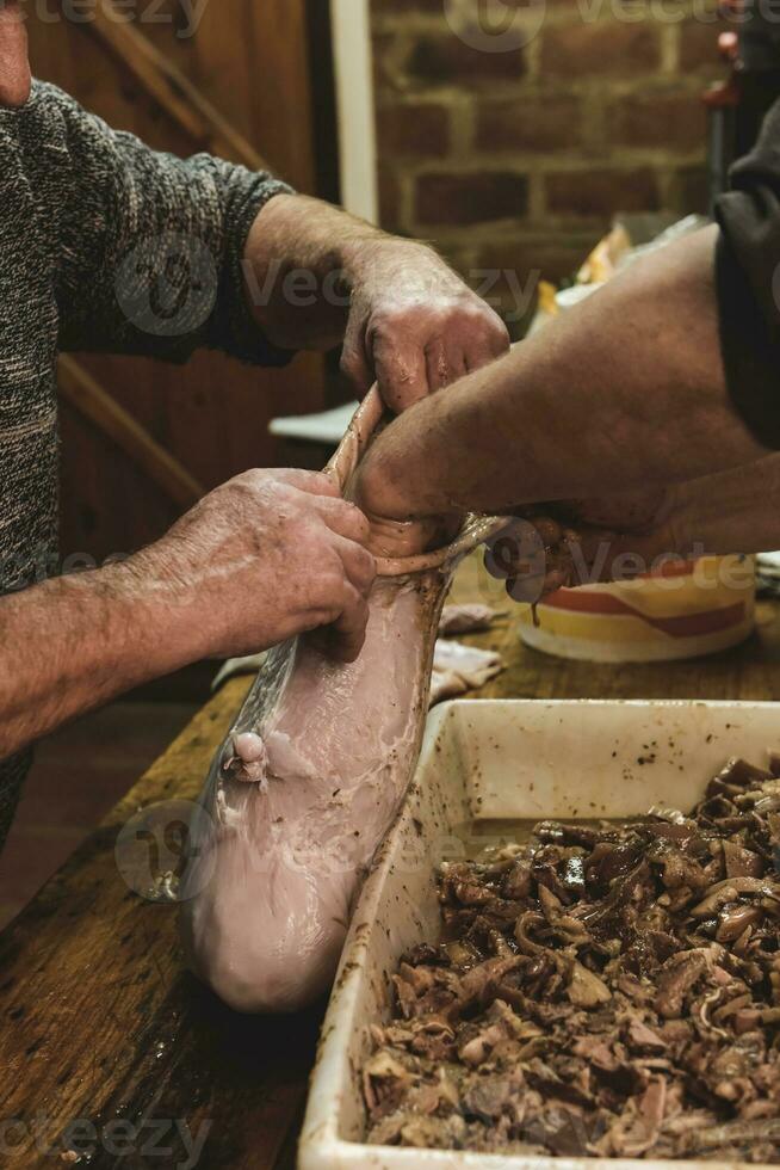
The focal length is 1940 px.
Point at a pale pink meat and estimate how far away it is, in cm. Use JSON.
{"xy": [315, 788], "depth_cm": 121.2}
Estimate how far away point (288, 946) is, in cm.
115.3
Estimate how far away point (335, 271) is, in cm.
147.7
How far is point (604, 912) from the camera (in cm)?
117.9
